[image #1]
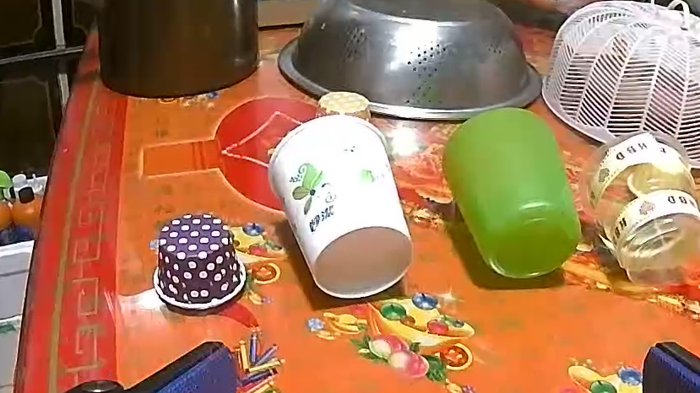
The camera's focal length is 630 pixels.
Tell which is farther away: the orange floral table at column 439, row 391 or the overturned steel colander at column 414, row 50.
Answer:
the overturned steel colander
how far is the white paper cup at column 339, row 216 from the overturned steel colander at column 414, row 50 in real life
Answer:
approximately 0.254 m
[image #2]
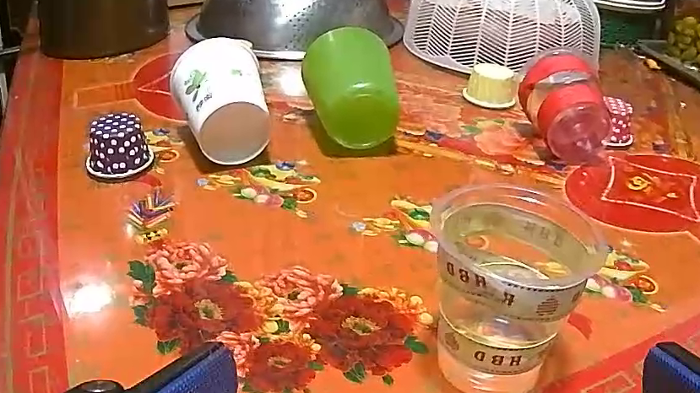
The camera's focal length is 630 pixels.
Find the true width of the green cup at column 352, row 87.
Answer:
approximately 0.062 m
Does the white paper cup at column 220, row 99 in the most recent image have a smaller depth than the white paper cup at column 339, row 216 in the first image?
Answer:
no
